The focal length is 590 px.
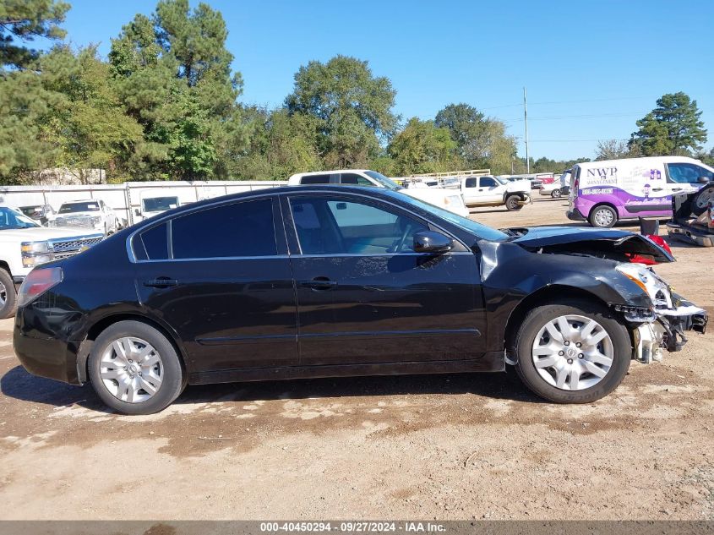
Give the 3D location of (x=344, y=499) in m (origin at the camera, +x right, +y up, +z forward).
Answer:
(-0.07, -1.25, 3.18)

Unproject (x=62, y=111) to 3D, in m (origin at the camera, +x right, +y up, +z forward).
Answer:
(-15.31, 8.11, 30.62)

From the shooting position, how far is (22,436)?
14.3ft

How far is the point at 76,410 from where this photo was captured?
191 inches

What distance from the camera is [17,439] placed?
4309 millimetres

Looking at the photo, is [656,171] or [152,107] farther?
[152,107]

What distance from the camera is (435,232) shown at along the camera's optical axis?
4.24m

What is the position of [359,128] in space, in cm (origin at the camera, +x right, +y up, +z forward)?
(29, 1589, 6762)

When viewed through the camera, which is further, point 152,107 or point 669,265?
point 152,107

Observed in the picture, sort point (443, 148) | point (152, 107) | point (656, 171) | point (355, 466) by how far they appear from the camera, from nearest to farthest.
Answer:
point (355, 466) < point (656, 171) < point (152, 107) < point (443, 148)

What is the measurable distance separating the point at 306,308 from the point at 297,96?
6868 centimetres

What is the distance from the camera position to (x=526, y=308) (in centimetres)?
423

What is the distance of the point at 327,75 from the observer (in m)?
68.9

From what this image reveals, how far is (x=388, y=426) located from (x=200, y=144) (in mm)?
42729

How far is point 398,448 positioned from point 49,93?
85.8 ft

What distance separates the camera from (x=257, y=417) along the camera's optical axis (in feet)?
14.5

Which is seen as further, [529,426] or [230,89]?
[230,89]

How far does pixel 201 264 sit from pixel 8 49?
84.0 feet

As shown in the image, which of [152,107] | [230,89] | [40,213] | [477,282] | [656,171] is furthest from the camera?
[230,89]

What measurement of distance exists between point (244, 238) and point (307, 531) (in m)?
2.27

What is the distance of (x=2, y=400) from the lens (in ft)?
17.1

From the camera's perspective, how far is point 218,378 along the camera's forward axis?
4453mm

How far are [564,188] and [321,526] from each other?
38716 millimetres
